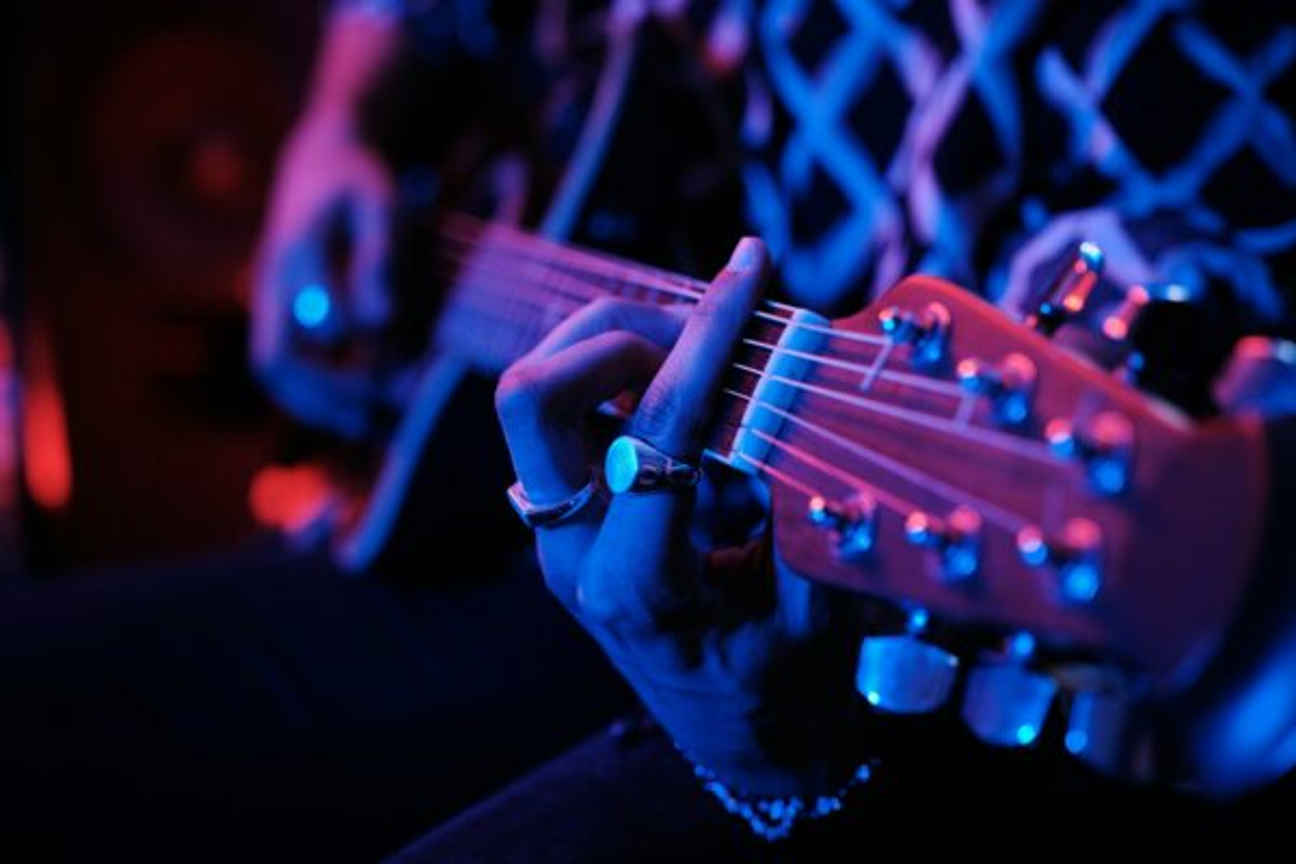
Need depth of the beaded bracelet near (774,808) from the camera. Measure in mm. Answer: Close to 463 mm.
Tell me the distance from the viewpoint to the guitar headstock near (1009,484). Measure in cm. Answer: Maybe 34 cm.
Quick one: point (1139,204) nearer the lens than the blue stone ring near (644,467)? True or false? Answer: false
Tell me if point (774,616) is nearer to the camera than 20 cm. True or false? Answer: false
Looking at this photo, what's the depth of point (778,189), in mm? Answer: The depth is 622 mm.
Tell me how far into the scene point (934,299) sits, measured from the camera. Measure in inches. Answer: About 14 in from the camera.
